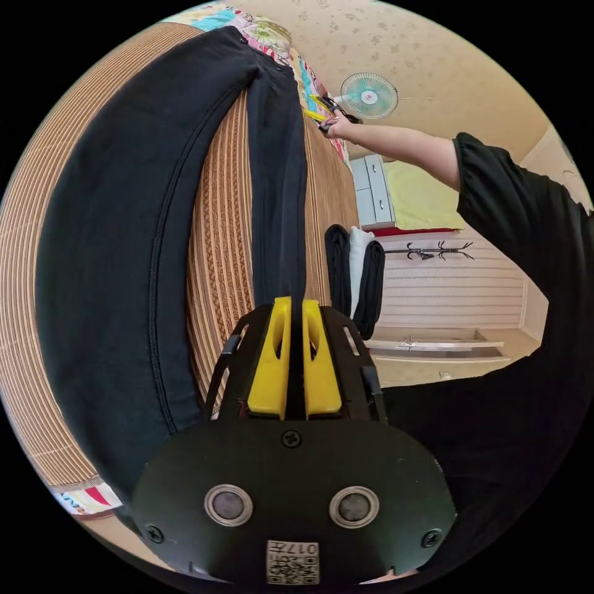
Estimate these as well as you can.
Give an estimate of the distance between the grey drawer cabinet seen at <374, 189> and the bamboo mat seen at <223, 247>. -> 2.45 m
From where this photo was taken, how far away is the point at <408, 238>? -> 2.21 m
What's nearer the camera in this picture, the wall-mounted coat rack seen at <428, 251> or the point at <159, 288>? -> The point at <159, 288>
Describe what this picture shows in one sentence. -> A fisheye view from a gripper with yellow jaws shows dark clothing laid out on a striped mat, with a person in black reaching out and a room in the background.
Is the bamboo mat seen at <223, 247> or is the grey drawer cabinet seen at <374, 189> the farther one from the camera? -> The grey drawer cabinet
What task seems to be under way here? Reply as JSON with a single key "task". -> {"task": "folding or straightening a pair of black pants"}
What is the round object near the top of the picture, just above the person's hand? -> It is an electric fan with a teal look.
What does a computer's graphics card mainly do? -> It processes and produces the images shown on the screen.
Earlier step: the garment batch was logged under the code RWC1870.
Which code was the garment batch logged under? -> The garment batch was logged under the code RWC1870.
